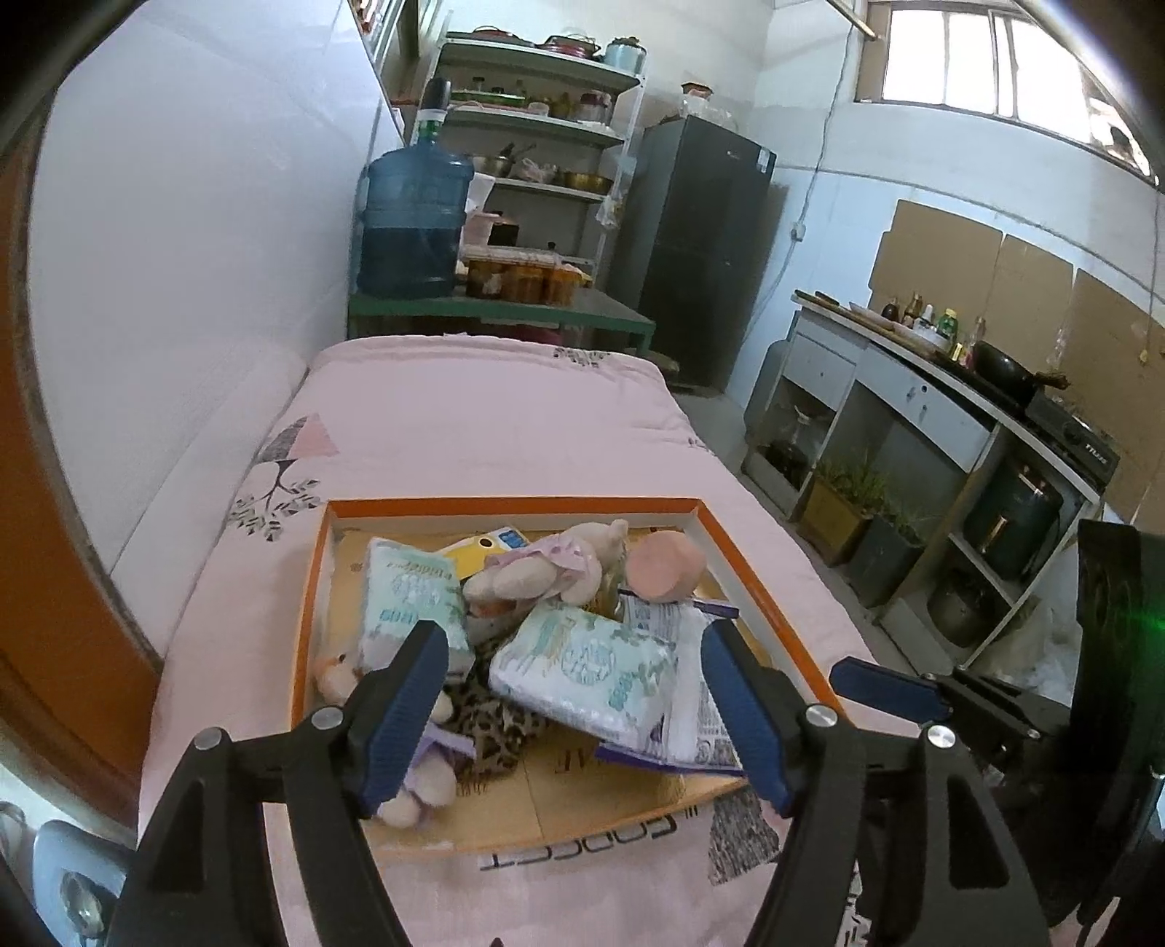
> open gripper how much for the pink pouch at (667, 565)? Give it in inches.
about 1.8 in
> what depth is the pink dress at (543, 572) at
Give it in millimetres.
about 211 mm
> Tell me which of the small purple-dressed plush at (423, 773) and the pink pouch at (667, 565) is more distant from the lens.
the pink pouch
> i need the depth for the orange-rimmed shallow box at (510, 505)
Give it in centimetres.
about 32.2 cm
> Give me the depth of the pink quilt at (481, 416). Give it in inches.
about 19.1 in
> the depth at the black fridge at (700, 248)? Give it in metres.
about 1.897 m
